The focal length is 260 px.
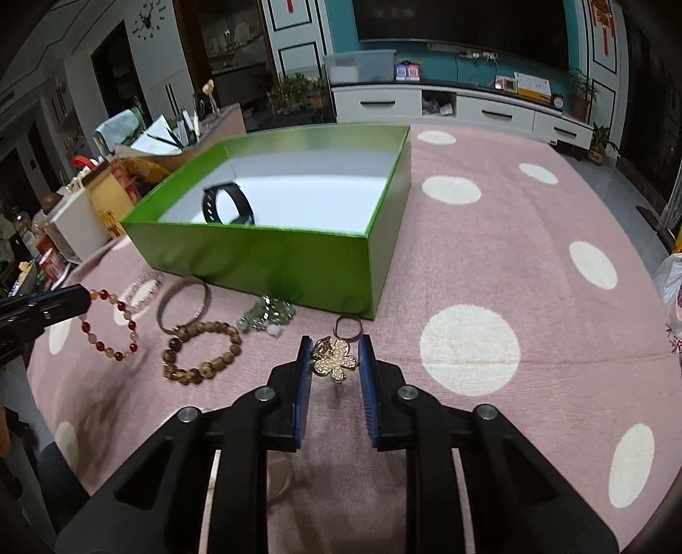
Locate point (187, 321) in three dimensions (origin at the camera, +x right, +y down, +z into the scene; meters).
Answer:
(-0.131, 0.039, 0.201)

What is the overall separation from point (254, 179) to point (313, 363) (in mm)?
330

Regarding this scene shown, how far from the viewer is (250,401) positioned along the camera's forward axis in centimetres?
7.1

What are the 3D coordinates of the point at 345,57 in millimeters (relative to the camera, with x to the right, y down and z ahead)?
(52, -1439, 1274)

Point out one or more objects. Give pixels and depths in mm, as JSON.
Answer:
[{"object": "gold flower brooch", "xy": [334, 362], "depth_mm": 118}, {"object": "dotted cloth", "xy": [511, 264], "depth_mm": 193}]

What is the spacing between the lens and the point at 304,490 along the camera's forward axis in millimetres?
108

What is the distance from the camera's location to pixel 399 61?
1354 millimetres

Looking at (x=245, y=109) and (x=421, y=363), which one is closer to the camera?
(x=421, y=363)

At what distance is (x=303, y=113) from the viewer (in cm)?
155.8

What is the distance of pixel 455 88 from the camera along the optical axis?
1.25 m

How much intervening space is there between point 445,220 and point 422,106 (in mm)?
1708

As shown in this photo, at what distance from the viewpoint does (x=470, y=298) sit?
7.01 inches

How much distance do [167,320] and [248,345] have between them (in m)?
0.10

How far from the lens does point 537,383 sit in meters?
0.12

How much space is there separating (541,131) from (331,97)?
1.54 meters

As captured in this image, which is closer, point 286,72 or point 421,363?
point 421,363

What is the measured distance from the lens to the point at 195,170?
0.986ft

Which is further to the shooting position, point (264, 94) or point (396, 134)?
point (264, 94)
